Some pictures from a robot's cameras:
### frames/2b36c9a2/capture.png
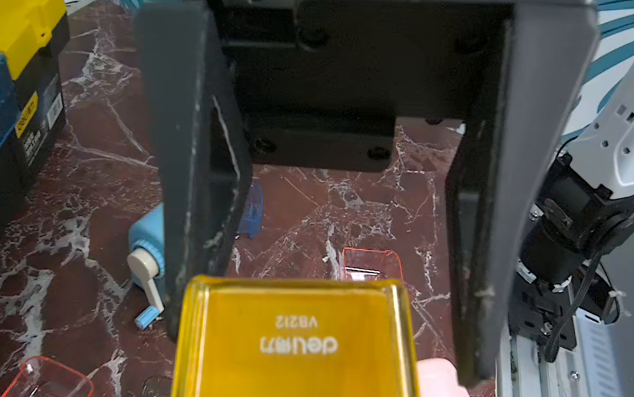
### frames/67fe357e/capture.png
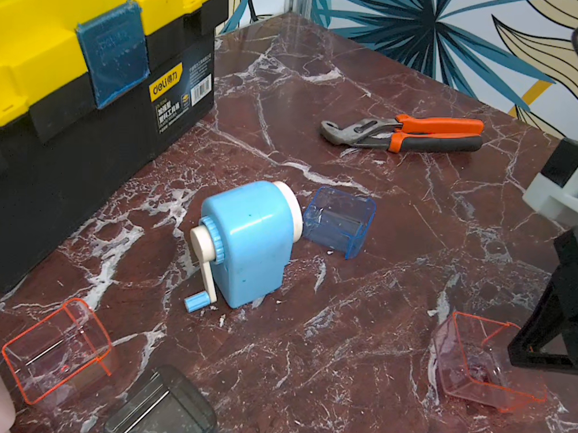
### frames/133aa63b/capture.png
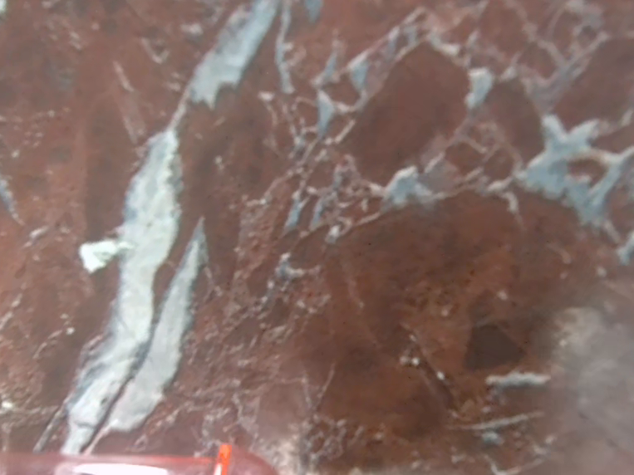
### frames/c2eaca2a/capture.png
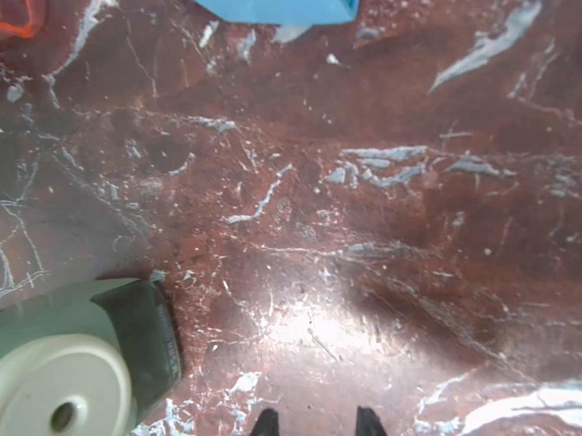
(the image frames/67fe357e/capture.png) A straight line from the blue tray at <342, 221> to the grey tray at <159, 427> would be 0.247 m long.
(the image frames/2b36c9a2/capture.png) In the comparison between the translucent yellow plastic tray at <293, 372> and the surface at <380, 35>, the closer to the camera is the translucent yellow plastic tray at <293, 372>.
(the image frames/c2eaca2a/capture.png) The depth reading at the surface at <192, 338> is 0.162 m.
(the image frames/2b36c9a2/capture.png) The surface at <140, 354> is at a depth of 0.372 m.
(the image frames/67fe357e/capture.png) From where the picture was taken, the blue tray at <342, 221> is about 0.401 m away.
